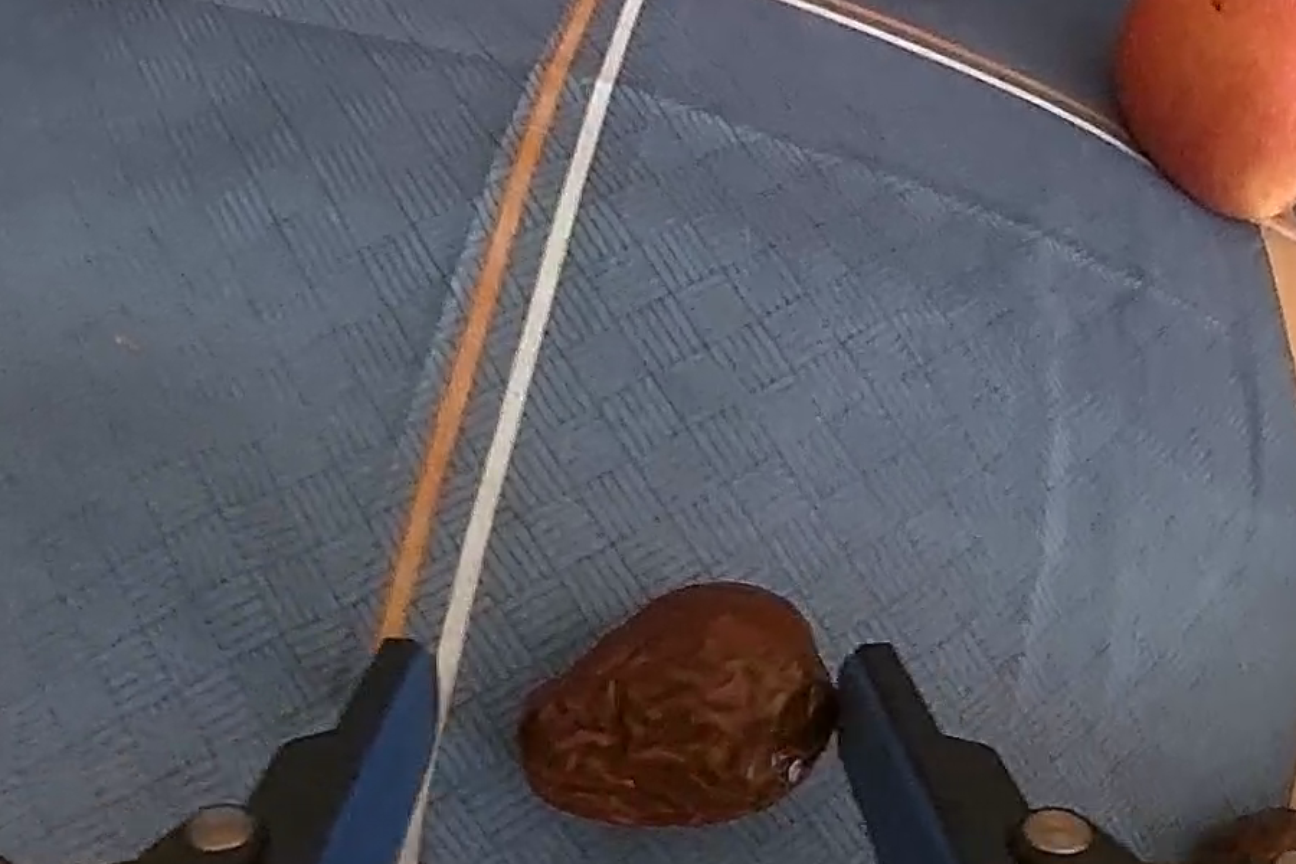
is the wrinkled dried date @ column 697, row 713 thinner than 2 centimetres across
no
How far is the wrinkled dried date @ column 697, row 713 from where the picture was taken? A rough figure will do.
The wrinkled dried date @ column 697, row 713 sits about 0.11 metres away.
